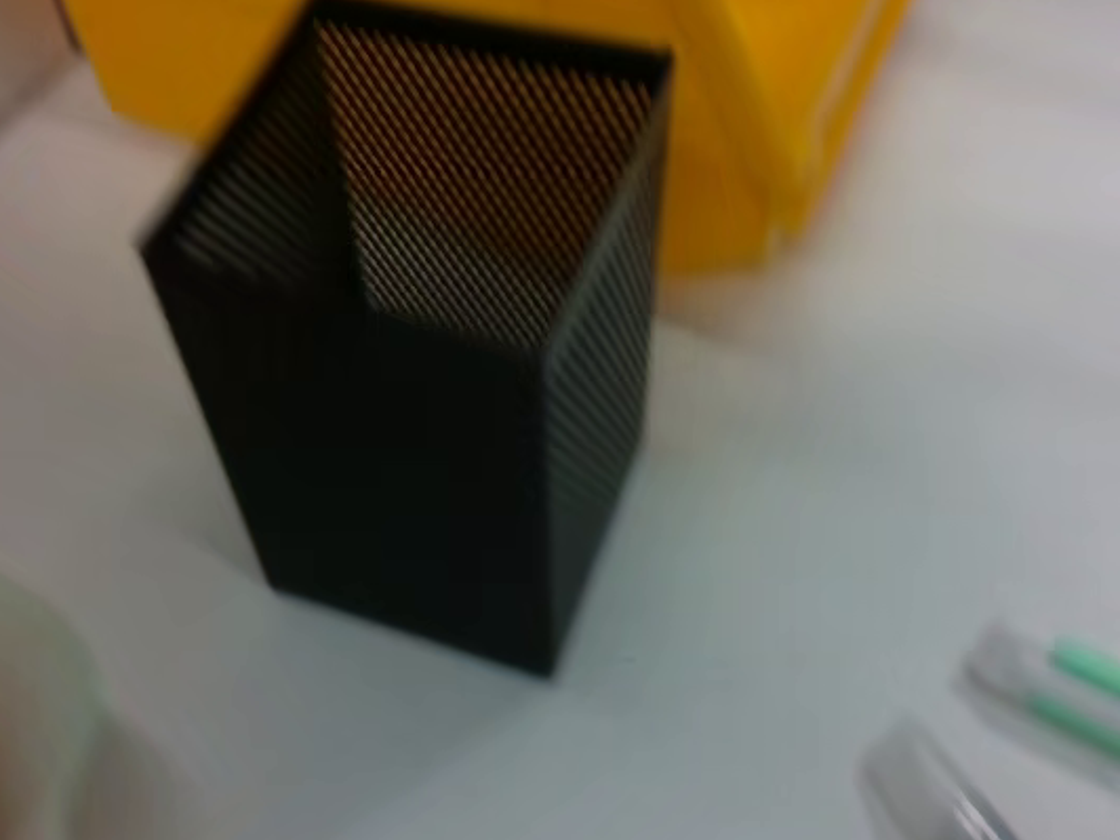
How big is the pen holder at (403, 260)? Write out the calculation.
Physical size ~ 12.7 cm
Edge pixels: (344, 608), (448, 19)
Size in pixels = sqrt((448 - 344)**2 + (608 - 19)**2) = 598 px
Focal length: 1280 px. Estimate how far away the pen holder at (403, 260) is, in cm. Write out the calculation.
Distance from the camera = focal length * physical size / size in pixels = 1280 * 12.7 / 598 = 27.2 cm
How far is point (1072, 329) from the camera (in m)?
0.321
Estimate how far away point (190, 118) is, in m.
0.371
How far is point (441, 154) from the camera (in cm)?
26.3
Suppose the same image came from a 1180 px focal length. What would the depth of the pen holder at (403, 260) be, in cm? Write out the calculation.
Distance from the camera = focal length * physical size / size in pixels = 1180 * 12.7 / 598 = 25.1 cm
